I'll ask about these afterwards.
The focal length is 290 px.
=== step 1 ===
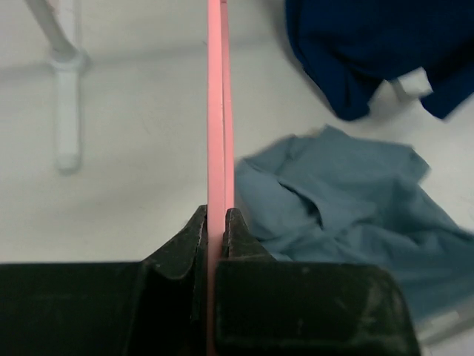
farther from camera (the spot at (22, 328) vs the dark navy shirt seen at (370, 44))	The dark navy shirt seen at (370, 44).
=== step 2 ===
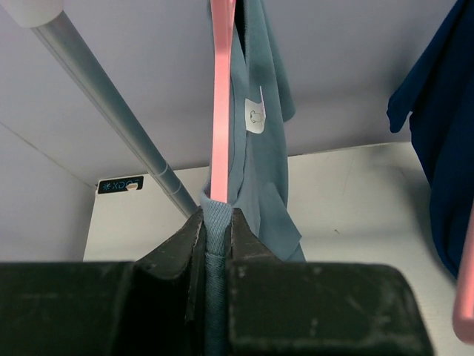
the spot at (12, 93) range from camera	438 mm.
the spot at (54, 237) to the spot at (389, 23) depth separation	195 mm.
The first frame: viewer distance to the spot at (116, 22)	500 mm.
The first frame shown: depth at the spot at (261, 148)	477 mm.
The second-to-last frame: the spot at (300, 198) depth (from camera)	391 mm.
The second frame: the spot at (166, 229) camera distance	594 mm.
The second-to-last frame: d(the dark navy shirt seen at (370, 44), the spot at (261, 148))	228 mm.
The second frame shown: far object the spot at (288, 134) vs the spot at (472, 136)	The spot at (288, 134).
